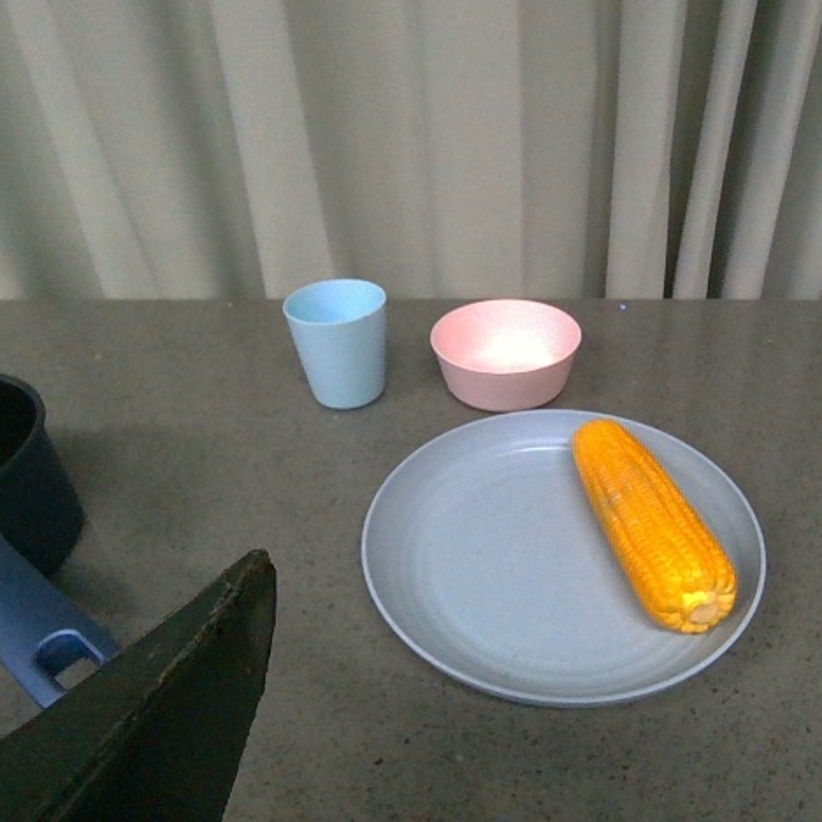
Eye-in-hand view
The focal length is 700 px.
[request] After applying np.flipud to the image, which would appear lower, the cup or the corn?
(1) the corn
(2) the cup
[reply] 2
[request] With view-space z negative in front of the camera, would the corn or the cup have a z of greater magnitude? Pick the cup or the corn.
(1) the corn
(2) the cup
[reply] 2
[request] Suppose a person claims the corn is closer to the lens than the cup. Is that person right or wrong?
(1) wrong
(2) right
[reply] 2
[request] Which vertical line of a 3x3 composition grid lies closer to the corn: right or left?
(1) left
(2) right
[reply] 2
[request] Which horizontal direction in the image must a gripper holding the corn go to deliver it to the cup, right or left?
(1) left
(2) right
[reply] 1
